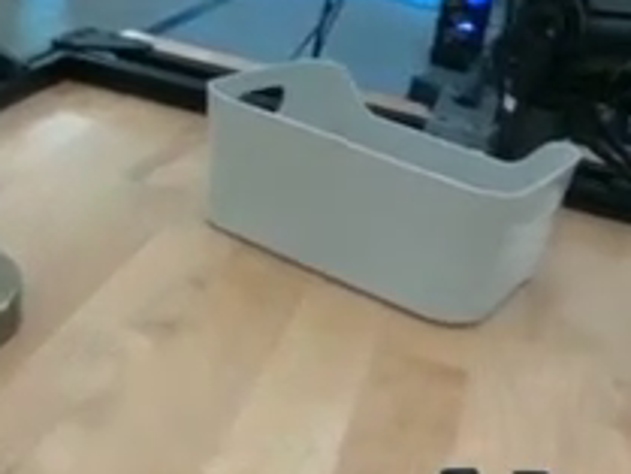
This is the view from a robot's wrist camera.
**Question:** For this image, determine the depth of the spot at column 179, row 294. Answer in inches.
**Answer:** 20.3 inches

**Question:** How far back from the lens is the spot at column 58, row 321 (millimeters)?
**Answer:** 470 millimeters

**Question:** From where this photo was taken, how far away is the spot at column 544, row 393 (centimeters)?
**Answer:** 48.4 centimeters

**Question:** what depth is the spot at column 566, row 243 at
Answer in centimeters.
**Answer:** 68.1 centimeters

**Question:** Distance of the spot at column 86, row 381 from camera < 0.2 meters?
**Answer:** nope

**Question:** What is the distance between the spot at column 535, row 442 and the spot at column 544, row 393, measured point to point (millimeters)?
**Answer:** 48 millimeters

